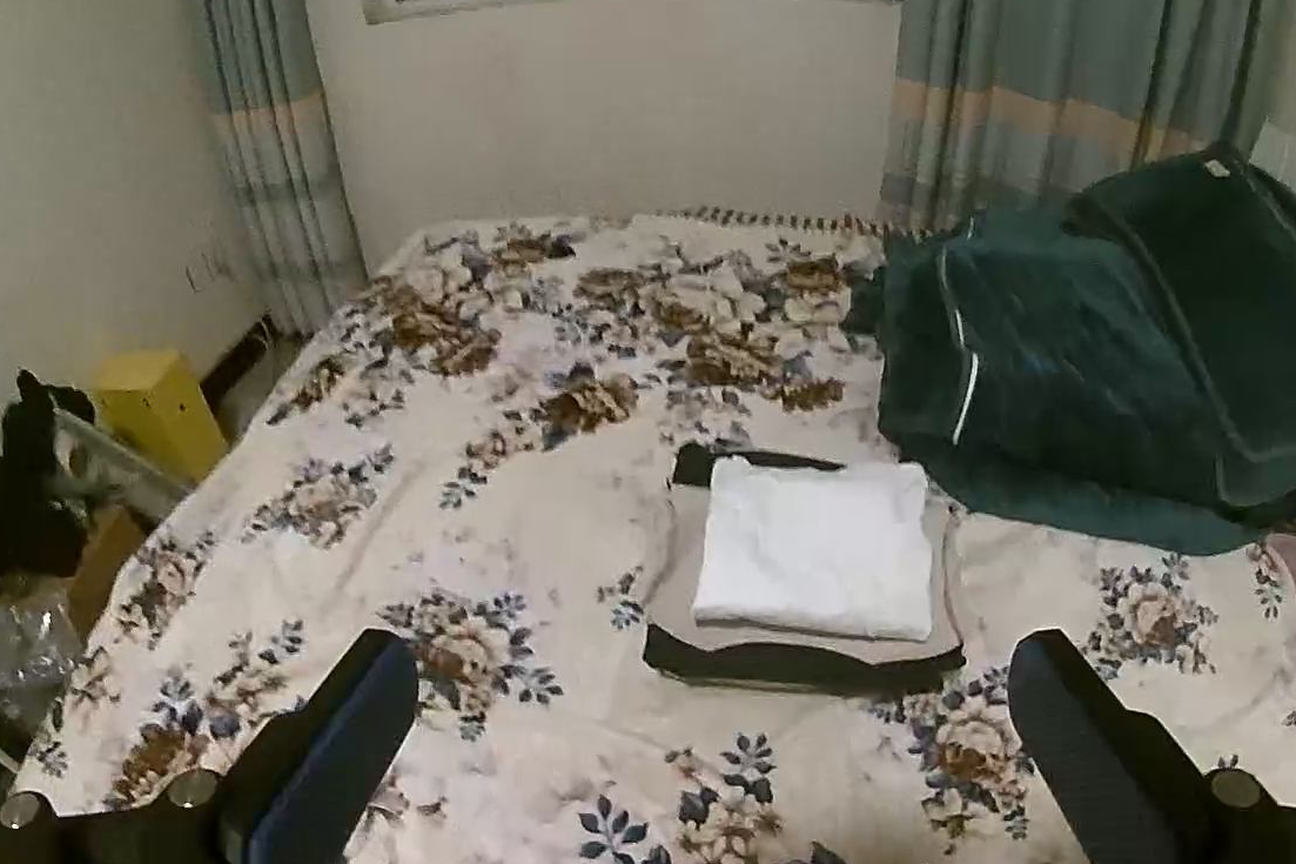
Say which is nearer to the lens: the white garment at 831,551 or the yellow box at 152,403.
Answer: The white garment.
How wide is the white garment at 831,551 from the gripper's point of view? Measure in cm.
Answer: 22.1 centimeters.
